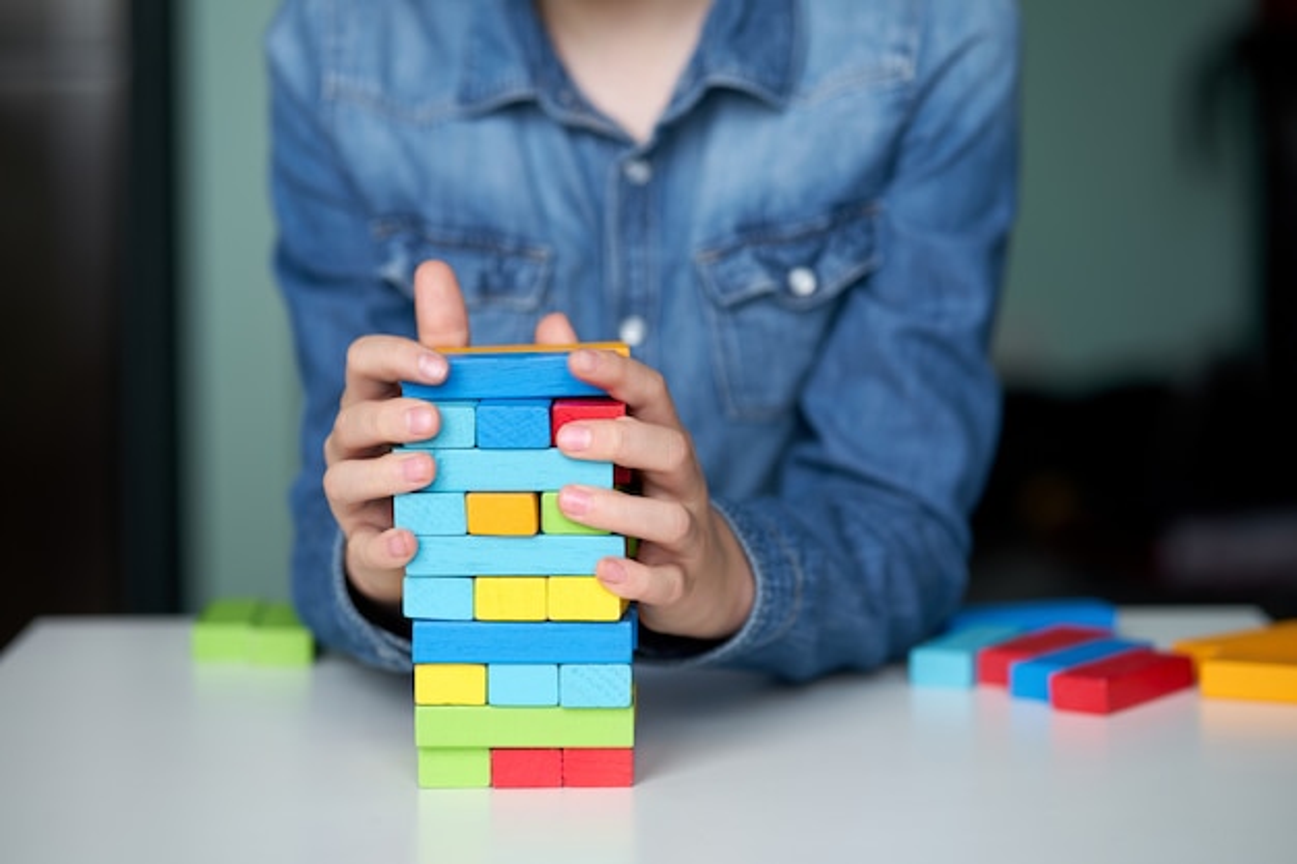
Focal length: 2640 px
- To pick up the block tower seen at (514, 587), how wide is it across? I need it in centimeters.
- Width-wise, the block tower seen at (514, 587) comes in at 7.3 cm.
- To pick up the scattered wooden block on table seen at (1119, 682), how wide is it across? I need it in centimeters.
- Width-wise, the scattered wooden block on table seen at (1119, 682) comes in at 2.0 cm.
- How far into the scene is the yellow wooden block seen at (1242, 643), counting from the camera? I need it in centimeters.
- The z-distance from the camera to the yellow wooden block seen at (1242, 643) is 106.3 cm.
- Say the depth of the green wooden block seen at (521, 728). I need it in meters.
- Looking through the camera, the green wooden block seen at (521, 728) is about 0.886 m away.
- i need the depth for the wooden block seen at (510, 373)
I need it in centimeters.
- The z-distance from the camera to the wooden block seen at (510, 373) is 87.0 cm.
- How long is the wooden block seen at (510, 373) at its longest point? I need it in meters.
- The real-world length of the wooden block seen at (510, 373) comes to approximately 0.075 m.
